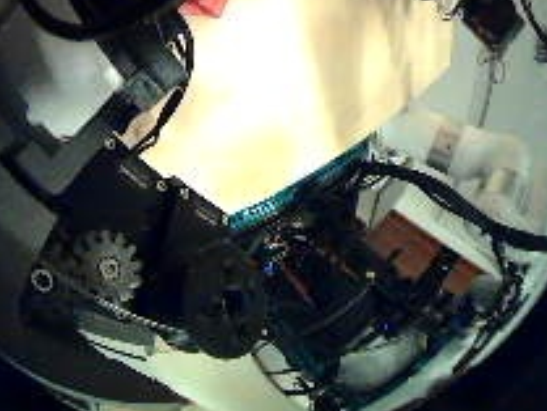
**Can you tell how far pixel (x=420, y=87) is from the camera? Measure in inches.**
13 in

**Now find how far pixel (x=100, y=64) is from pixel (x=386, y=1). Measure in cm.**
32 cm

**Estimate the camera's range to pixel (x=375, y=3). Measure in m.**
0.14 m

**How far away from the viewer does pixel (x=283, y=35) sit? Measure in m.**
0.12 m

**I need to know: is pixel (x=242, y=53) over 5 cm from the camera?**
Yes

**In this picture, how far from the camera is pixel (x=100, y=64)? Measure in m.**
0.07 m

